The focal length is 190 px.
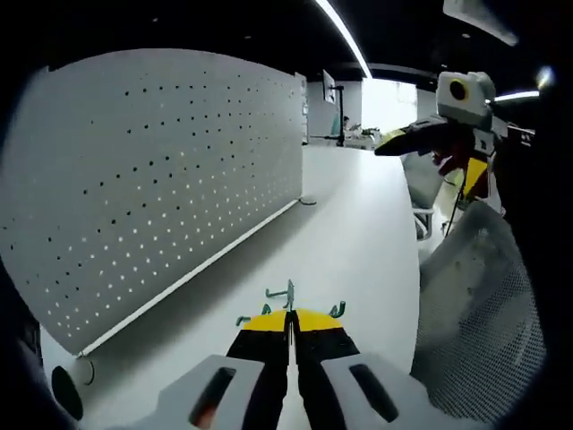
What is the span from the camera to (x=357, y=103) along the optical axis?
4.378 meters

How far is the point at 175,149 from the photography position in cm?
22.3

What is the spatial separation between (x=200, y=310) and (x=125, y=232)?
0.155m

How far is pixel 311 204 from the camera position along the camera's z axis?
0.563 m

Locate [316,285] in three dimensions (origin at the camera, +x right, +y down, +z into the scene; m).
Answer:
(0.044, 0.104, 0.290)

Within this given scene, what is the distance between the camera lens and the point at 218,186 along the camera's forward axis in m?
0.314

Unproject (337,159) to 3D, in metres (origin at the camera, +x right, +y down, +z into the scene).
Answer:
(0.335, -0.412, 1.218)

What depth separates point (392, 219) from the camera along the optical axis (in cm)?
47.2

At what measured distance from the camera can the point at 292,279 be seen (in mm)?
303

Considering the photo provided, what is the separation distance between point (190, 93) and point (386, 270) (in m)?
0.441

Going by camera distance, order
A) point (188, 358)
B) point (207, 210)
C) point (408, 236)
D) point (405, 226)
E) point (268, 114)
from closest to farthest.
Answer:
point (188, 358), point (207, 210), point (268, 114), point (408, 236), point (405, 226)

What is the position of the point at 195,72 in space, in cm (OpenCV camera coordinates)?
(-14.1, -22.5, 19.5)

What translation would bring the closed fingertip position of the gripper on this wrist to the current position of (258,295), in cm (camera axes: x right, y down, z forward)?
(-4.4, 6.4, 14.9)

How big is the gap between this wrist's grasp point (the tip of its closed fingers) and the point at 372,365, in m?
0.085

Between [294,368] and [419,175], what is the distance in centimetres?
134.9

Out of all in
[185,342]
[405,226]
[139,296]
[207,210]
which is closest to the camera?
[185,342]

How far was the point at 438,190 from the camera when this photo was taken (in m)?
0.888

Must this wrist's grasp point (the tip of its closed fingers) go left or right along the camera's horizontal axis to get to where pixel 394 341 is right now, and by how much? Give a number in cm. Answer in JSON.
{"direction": "right", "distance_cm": 14.3}

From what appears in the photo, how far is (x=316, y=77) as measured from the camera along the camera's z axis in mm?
4321

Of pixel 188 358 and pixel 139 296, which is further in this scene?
pixel 139 296

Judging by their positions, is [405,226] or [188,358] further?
[405,226]

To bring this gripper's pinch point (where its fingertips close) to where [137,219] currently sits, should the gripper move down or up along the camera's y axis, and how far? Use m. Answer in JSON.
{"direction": "up", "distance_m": 0.051}

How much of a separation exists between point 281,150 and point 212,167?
0.209 metres

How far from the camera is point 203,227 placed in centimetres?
30.5

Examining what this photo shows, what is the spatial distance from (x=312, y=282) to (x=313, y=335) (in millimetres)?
232

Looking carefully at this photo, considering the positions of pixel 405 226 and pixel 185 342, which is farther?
pixel 405 226
